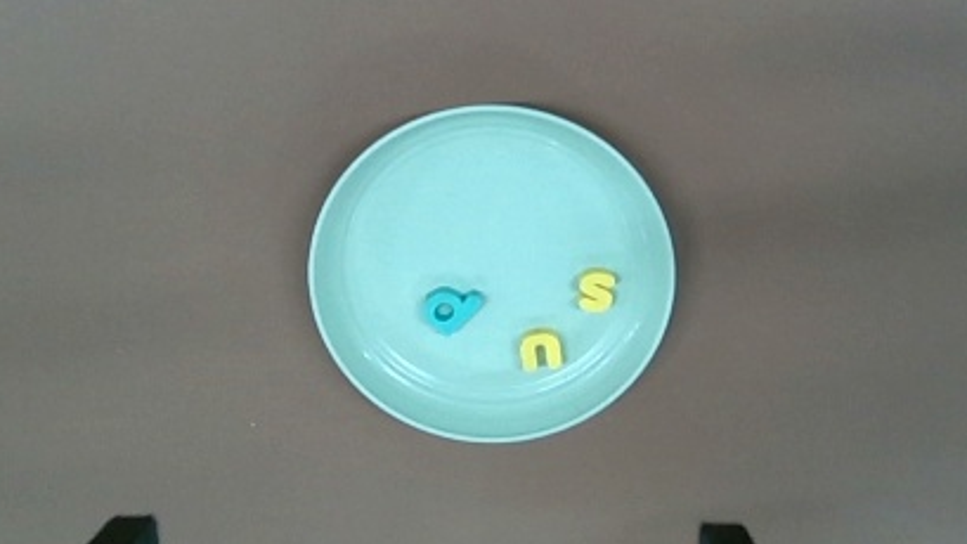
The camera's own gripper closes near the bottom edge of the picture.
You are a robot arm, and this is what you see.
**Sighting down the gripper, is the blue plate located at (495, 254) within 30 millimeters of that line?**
yes

